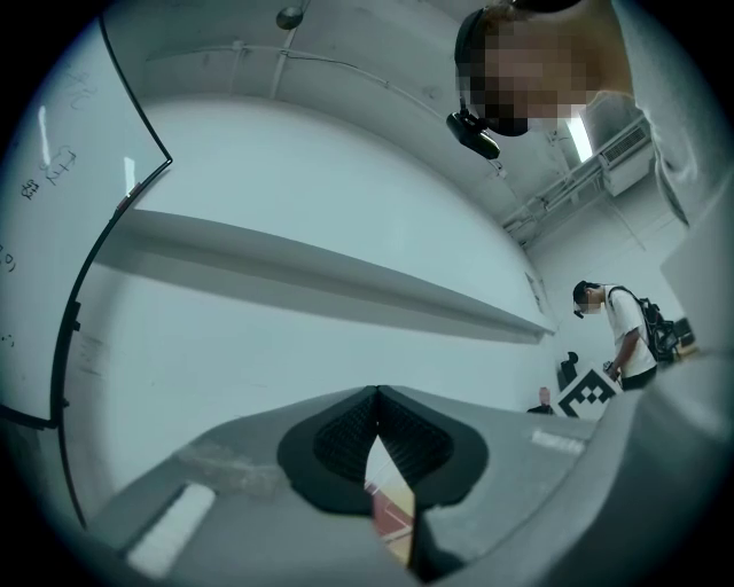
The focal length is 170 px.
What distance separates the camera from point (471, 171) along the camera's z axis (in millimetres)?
1459

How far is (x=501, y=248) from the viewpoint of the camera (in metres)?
1.467

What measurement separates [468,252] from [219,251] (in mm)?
1223

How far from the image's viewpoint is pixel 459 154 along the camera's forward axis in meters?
1.325

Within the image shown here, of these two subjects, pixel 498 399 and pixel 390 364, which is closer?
pixel 390 364

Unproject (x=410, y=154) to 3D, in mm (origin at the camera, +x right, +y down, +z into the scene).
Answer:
(392, -1387, 1392)

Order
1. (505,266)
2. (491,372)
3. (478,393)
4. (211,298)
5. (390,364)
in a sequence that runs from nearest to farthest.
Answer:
(211,298), (390,364), (478,393), (491,372), (505,266)

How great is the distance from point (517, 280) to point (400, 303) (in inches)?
55.34

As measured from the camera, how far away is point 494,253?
49.28 inches

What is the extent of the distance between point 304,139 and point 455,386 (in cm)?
148.8

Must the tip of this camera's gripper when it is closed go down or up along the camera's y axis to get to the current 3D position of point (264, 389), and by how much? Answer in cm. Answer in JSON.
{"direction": "down", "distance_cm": 20.7}

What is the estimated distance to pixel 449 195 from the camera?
51.49 inches

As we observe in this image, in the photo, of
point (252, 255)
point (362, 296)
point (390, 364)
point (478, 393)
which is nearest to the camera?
point (252, 255)

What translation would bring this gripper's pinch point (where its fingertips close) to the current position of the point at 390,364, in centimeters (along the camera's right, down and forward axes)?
(6.8, 20.2, 50.4)

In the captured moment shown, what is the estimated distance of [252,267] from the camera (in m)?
0.518

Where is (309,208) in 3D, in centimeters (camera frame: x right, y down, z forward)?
(-20.3, -29.2, 52.3)

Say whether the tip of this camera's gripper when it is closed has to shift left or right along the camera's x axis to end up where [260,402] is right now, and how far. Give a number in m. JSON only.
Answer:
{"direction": "left", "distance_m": 0.306}

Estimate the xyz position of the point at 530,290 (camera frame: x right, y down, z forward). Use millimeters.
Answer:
(1776, -54, 1509)

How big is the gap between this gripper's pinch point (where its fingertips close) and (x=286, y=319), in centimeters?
48.5

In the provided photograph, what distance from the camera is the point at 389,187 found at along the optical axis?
840 millimetres

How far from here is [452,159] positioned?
1391 millimetres

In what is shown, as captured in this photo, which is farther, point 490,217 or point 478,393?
point 490,217

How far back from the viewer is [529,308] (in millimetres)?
1232

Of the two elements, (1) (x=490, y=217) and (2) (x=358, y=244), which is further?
(1) (x=490, y=217)

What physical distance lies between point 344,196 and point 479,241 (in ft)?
3.615

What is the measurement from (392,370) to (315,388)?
281mm

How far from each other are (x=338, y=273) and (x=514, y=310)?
120.9 centimetres
